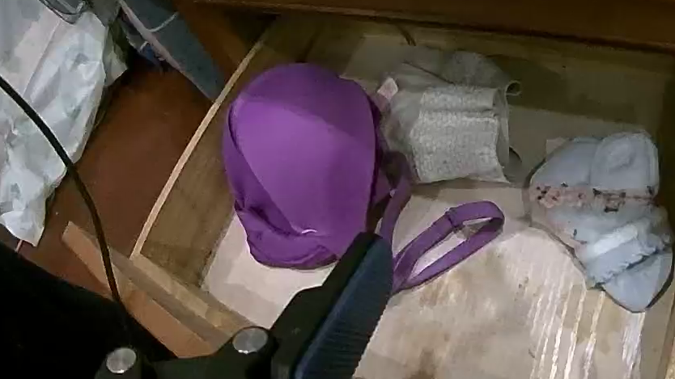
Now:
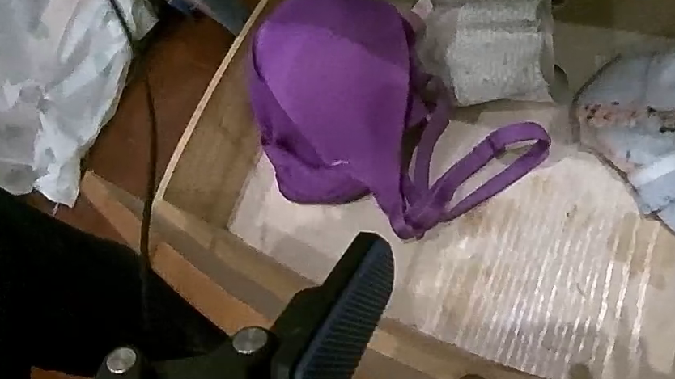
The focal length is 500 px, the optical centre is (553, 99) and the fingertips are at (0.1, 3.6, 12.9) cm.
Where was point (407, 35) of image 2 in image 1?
[373, 115]
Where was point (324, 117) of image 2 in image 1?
[294, 188]
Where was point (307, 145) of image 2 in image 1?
[278, 212]
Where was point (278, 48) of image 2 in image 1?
[252, 119]
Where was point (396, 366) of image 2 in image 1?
out of view
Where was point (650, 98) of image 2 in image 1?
[595, 180]
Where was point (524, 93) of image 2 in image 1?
[480, 173]
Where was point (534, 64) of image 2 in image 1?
[490, 147]
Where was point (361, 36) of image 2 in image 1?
[330, 115]
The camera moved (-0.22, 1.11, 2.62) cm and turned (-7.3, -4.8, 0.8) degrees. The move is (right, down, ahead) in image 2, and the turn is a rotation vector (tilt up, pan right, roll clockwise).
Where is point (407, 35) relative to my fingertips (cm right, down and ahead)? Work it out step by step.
In image 1: (373, 115)
Lens distortion: too large to triangulate
Depth by eye ≈ 30.3 cm
Right of the camera ≈ -9.2 cm
Down from the camera ≈ -4.0 cm
From the fingertips = (right, down, depth) - fingertips = (-9.2, -4.0, 30.3) - (0.1, 3.6, 12.9) = (-9.3, -7.6, 17.4) cm
Would closing now pinch that exact spot? no
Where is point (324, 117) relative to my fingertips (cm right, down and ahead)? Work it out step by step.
In image 1: (294, 188)
Lens distortion: too large to triangulate
Depth by eye ≈ 28.3 cm
Right of the camera ≈ -14.1 cm
Down from the camera ≈ 1.1 cm
From the fingertips = (right, down, depth) - fingertips = (-14.1, 1.1, 28.3) - (0.1, 3.6, 12.9) = (-14.2, -2.5, 15.4) cm
Would closing now pinch that exact spot? no
